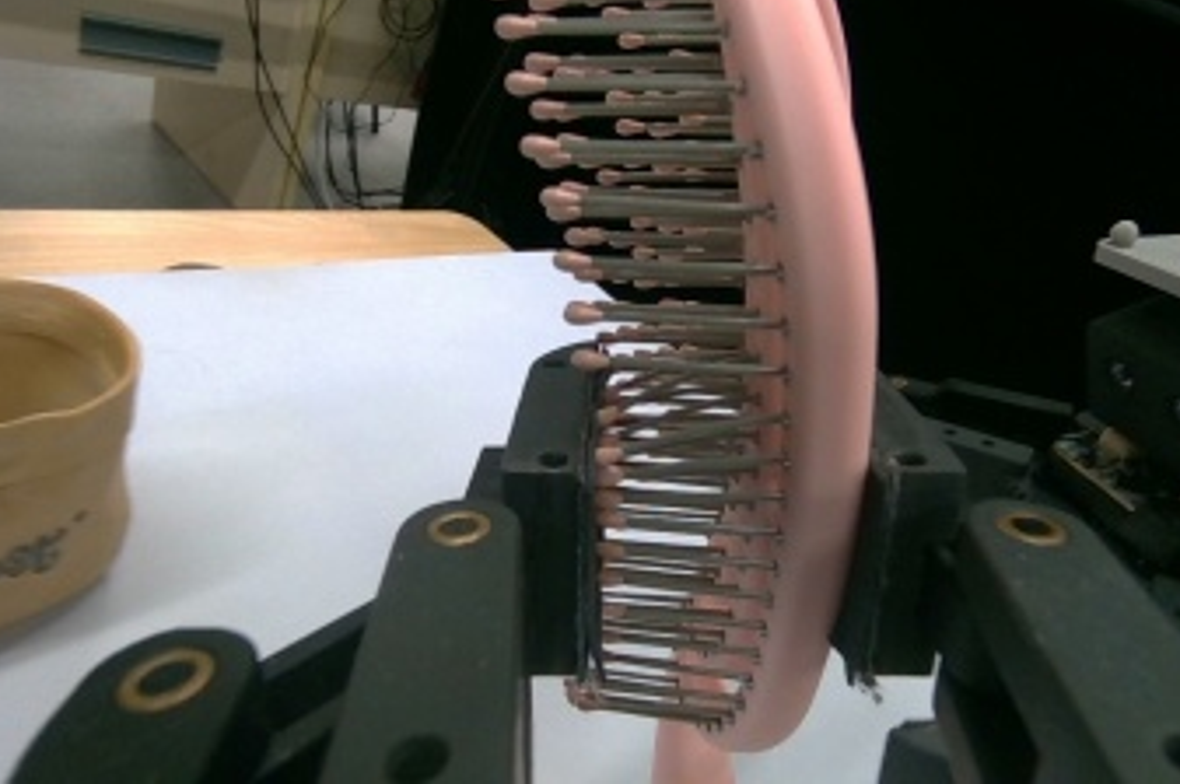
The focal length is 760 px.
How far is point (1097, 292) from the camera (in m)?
0.943
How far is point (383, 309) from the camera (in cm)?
42.8
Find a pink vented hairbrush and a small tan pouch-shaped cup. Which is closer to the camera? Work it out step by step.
Pink vented hairbrush: pixel (705, 201), depth ≈ 8.4 cm
Small tan pouch-shaped cup: pixel (1, 491), depth ≈ 18.2 cm
Comparison: 8.4 < 18.2
Closer to the camera: pink vented hairbrush
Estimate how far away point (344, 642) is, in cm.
7.0
